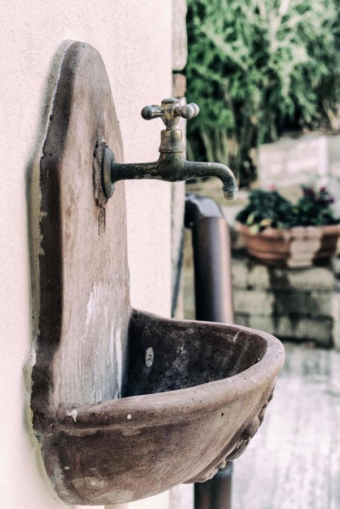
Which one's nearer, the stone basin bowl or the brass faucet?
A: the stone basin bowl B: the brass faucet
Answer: A
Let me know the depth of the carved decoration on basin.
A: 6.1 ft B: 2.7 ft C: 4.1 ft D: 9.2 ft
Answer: C
